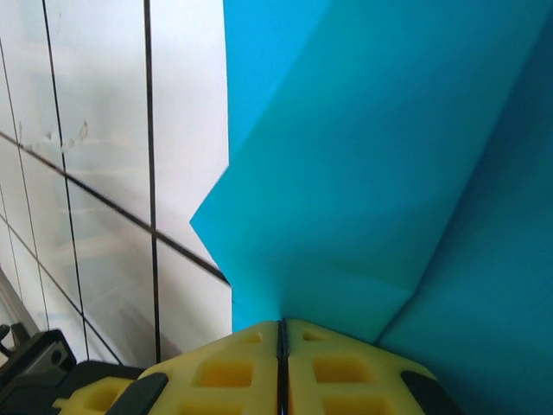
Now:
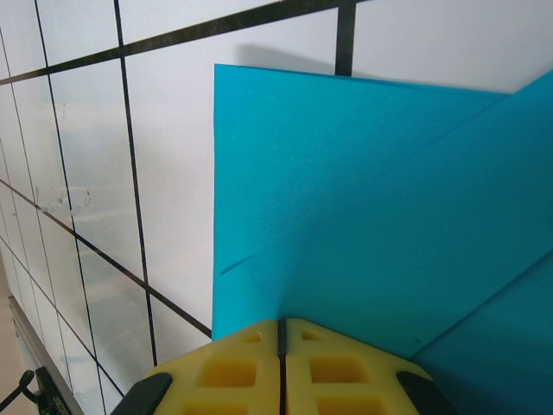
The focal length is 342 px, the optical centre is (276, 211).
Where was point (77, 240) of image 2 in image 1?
[67, 181]
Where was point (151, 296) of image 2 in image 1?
[158, 242]
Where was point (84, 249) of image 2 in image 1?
[75, 191]
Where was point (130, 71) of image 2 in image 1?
out of view
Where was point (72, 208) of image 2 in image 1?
[63, 144]
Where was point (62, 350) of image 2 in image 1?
[42, 306]
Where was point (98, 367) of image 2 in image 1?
[85, 322]
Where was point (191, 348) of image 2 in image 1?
[205, 301]
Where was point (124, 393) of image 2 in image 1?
[114, 351]
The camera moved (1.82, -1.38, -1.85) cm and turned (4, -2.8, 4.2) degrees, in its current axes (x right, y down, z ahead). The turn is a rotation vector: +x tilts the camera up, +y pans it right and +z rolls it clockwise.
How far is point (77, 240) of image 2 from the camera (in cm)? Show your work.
Match in image 1: (67, 181)
Lens distortion: small
Corrected for the turn = (67, 181) rotated by (-4, 2.8, -4.2) degrees = (89, 220)
Disparity in y = 220 - 240 = -20 px
Pixels from centre = 220 - 211 = 9 px
Depth = (focal length * move down - pixels from centre * move ahead) / disparity = (342 * (-1.38) - 9 * (-1.85)) / (-20) = (-471.96 - (-16.65)) / (-20) = -455.31 / (-20) = 22.8 cm
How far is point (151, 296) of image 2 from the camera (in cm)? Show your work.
Match in image 1: (158, 242)
Lens distortion: small
Corrected for the turn = (158, 242) rotated by (-4, 2.8, -4.2) degrees = (179, 274)
Disparity in x = 179 - 151 = 28 px
Pixels from centre = 179 - 276 = -97 px
Depth = (focal length * move right - pixels from centre * move ahead) / disparity = (342 * 1.82 - (-97) * (-1.85)) / 28 = (622.44 - 179.45) / 28 = 442.99 / 28 = 15.8 cm
